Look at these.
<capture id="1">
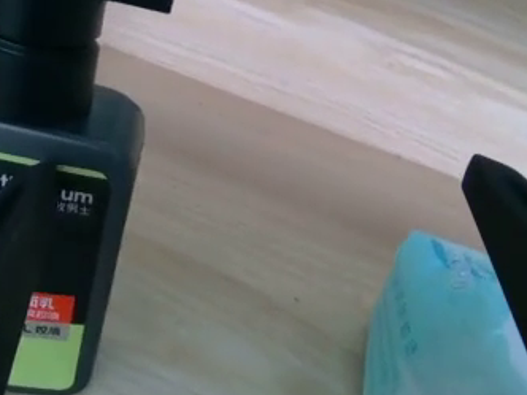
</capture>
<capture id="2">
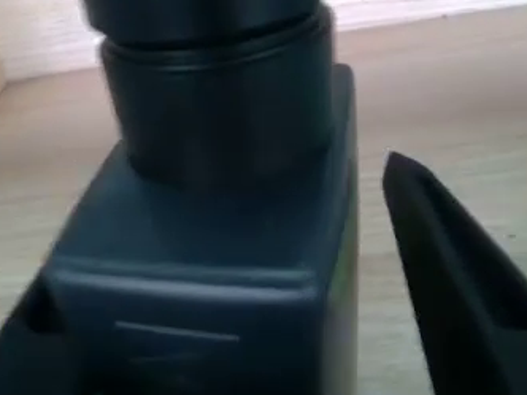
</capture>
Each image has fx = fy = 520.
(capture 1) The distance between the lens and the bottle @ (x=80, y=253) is 5.7in.
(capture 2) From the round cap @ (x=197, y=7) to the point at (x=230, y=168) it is 0.8in.
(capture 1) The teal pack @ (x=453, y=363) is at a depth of 6.7in.
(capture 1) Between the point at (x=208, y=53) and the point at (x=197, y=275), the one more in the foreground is the point at (x=197, y=275).
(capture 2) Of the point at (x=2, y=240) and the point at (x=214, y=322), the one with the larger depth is the point at (x=2, y=240).
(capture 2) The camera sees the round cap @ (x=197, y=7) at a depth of 2.3in.
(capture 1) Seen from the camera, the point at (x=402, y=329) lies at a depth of 7.7in.
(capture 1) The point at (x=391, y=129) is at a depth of 17.0in.
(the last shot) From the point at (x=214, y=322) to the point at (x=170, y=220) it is 0.6in.
